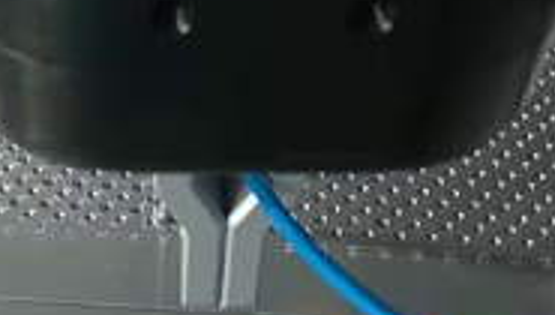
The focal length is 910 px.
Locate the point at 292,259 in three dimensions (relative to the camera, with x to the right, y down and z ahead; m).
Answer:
(0.010, 0.064, 0.572)

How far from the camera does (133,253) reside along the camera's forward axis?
22.05 inches

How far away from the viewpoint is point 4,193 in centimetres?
58.3

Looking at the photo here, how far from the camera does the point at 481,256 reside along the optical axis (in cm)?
59.2

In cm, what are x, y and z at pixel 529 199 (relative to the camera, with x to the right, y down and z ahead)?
(16.5, 2.9, 63.4)

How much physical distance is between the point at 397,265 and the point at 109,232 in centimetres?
18.1

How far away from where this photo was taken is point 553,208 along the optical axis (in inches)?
24.79

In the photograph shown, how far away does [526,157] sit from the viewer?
662mm

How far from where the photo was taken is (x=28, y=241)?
1.825 feet

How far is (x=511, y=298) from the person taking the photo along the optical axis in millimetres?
571

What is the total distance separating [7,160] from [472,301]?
0.314m

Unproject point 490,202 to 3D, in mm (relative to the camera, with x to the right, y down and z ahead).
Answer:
(139, 31, 628)

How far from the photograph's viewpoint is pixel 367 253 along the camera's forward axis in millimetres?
583

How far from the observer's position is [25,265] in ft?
1.778
